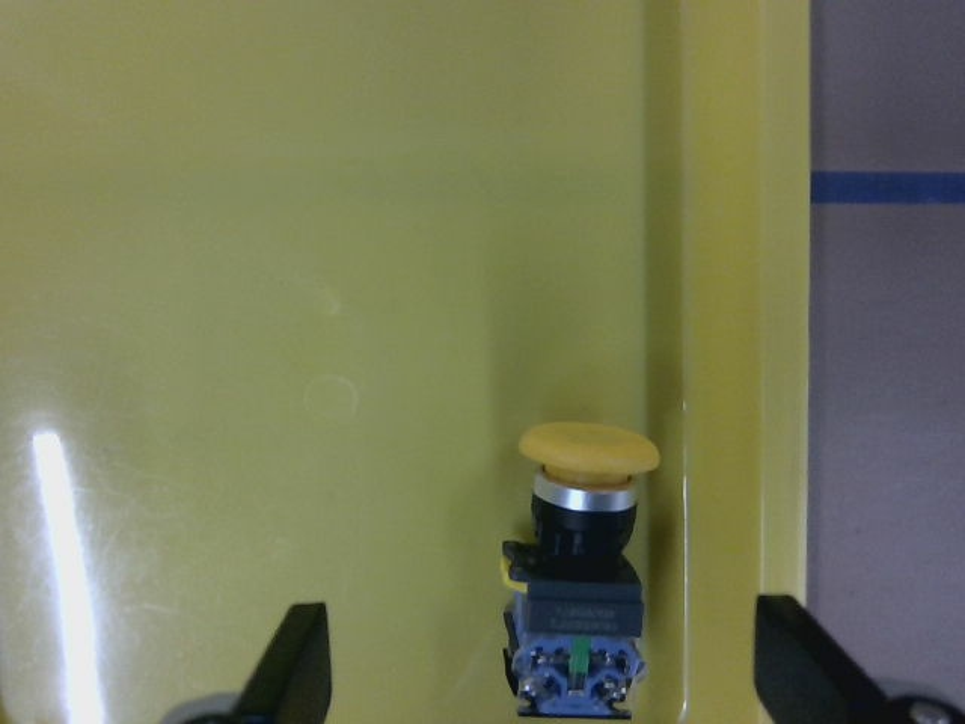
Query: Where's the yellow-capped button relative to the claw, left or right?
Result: Right.
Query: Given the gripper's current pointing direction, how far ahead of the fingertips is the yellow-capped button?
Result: 0.030 metres.
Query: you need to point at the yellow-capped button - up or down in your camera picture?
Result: Up.
